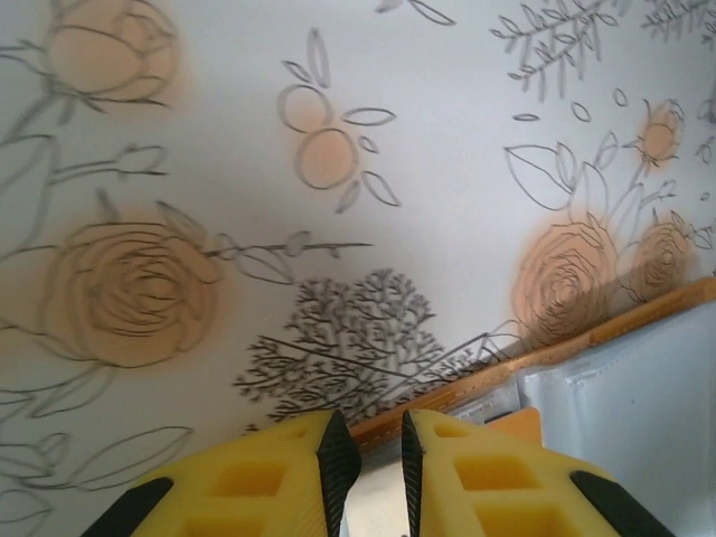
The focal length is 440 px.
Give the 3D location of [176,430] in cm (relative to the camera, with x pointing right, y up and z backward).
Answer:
(-3.5, -3.1, -8.2)

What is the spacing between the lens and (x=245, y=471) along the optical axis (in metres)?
0.071

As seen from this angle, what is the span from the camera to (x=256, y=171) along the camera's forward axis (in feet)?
0.265

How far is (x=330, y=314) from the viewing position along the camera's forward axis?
92mm

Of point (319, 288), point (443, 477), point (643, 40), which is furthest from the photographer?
point (643, 40)

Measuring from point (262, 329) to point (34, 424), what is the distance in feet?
0.133

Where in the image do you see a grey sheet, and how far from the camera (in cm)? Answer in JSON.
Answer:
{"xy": [627, 414], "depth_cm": 11.9}

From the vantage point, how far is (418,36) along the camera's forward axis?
90 millimetres

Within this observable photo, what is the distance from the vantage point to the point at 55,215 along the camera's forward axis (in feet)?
0.226

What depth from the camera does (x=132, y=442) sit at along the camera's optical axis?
7.9cm

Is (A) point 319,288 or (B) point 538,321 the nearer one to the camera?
(A) point 319,288

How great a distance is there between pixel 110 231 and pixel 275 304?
3.2cm

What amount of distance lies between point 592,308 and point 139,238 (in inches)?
4.67

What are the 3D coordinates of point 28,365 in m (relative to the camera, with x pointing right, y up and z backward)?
(-0.055, -0.016, -0.070)

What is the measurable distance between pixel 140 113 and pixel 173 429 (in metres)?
0.057

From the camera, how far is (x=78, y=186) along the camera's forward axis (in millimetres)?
69

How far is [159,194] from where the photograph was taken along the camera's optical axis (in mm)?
75

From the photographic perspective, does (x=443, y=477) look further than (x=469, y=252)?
No
